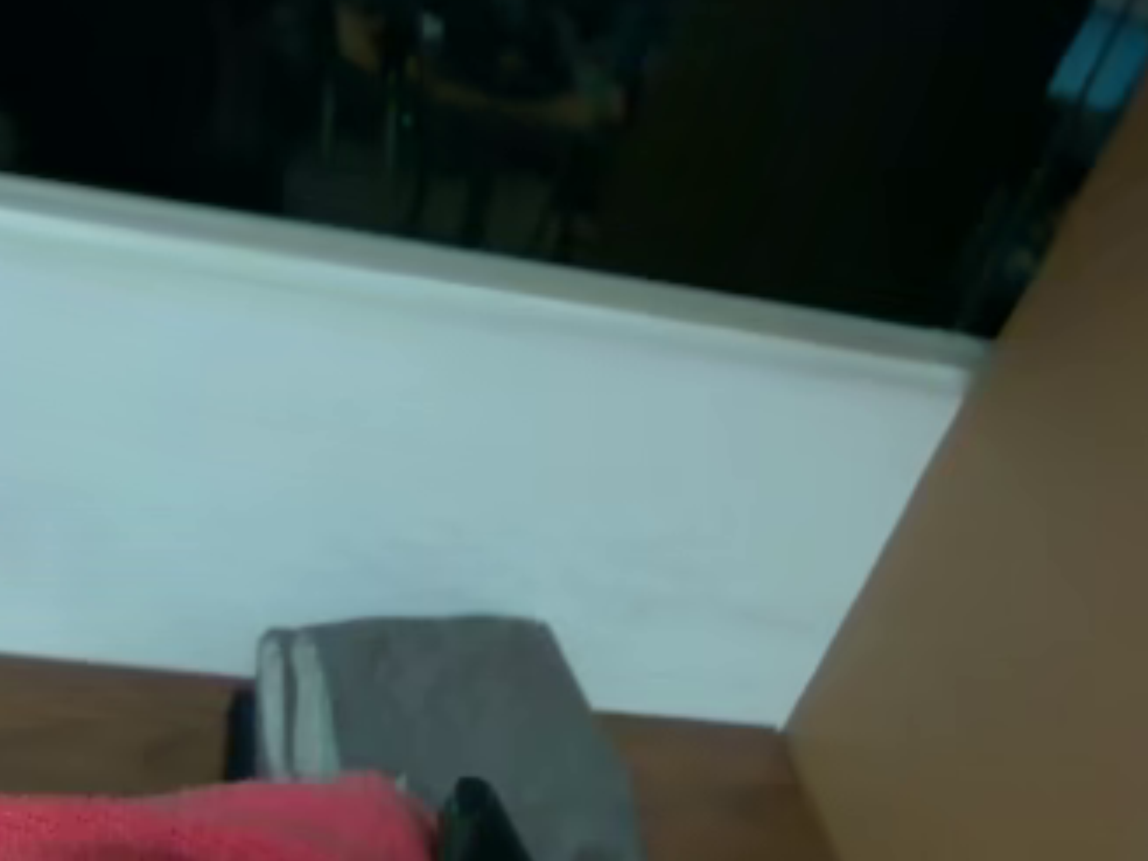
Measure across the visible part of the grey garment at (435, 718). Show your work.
Actual size ≈ 28.0 cm
Edge pixels: (285, 630), (638, 837)
Size in the image = sqrt((638 - 285)^2 + (837 - 630)^2) = 409 px
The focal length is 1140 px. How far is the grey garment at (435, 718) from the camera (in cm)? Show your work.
Distance = focal length * actual size / size in the image = 1140 * 28.0 / 409 = 78.0 cm
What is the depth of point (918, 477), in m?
0.888
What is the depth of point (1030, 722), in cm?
72.2
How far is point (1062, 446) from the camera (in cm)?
73.7
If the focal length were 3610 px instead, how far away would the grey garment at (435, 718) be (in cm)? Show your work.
Distance = focal length * actual size / size in the image = 3610 * 28.0 / 409 = 247.1 cm
